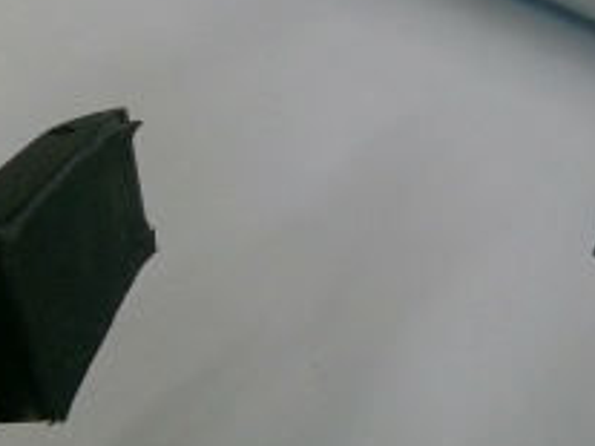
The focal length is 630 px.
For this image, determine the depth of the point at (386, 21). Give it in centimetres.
21.1
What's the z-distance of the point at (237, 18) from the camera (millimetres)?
203
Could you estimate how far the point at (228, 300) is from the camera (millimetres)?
165
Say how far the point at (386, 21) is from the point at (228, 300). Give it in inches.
4.4
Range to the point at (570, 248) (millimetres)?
183
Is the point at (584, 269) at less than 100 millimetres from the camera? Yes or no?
No.
